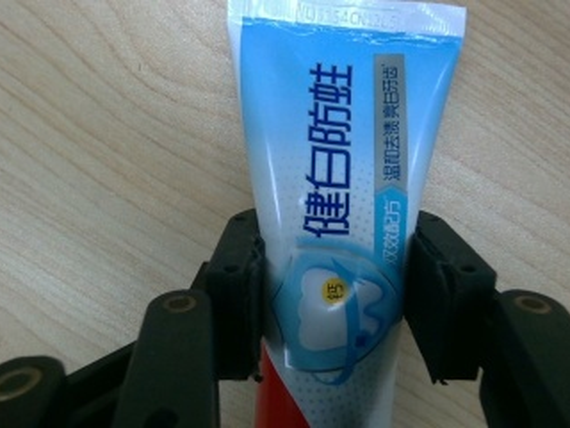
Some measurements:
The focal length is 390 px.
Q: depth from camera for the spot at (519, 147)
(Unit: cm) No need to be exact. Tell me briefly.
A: Maybe 11cm.
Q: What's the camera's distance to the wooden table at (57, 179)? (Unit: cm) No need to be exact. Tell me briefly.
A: Approximately 11cm.
